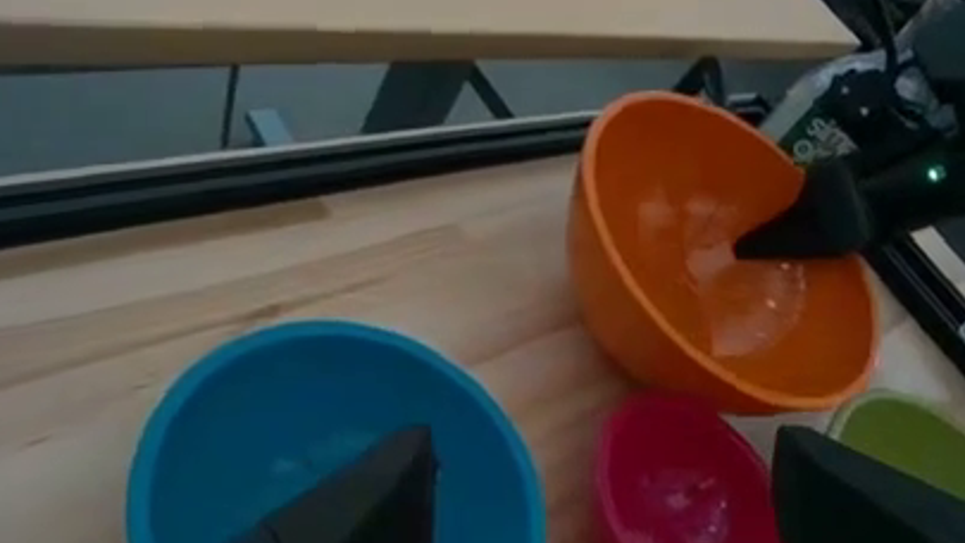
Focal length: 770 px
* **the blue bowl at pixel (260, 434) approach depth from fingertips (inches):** 7.3
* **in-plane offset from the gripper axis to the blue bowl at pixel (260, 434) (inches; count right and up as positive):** (-5.1, -3.6)
